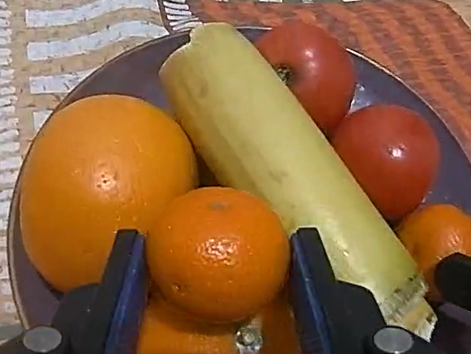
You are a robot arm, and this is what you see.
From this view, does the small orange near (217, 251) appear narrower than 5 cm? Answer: yep
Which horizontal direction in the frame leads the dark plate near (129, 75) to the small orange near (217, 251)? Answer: right
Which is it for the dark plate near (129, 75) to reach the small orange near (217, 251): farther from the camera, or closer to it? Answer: closer
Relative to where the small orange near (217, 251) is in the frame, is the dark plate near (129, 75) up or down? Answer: up
